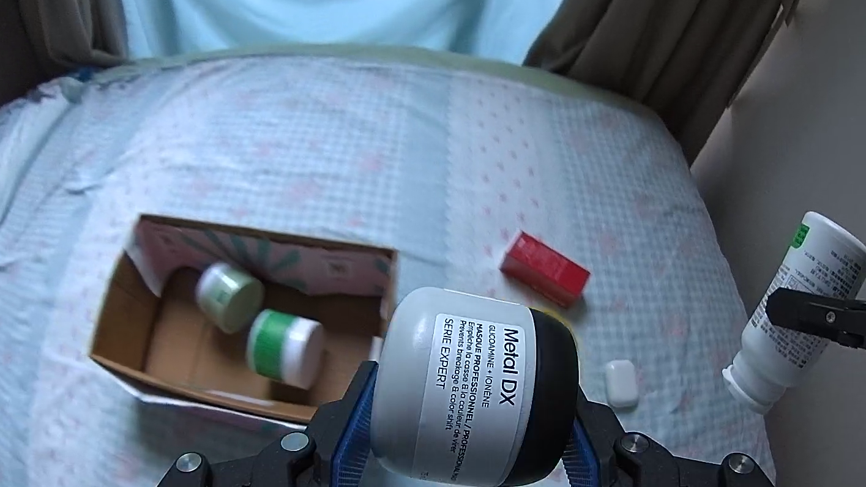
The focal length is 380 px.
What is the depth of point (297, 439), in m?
0.08
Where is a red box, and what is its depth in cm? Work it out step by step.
Location: (532, 261)
Edge pixels: (508, 249), (581, 291)
Size in the image = √((581 - 508)² + (291 - 249)²) = 84 px
Real size ≈ 11.9 cm
Depth = focal length · real size / size in the image = 380 · 11.9 / 84 = 53.8 cm
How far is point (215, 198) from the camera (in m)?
0.51
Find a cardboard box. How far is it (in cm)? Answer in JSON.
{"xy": [154, 341], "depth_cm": 37.5}
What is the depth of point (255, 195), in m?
0.53
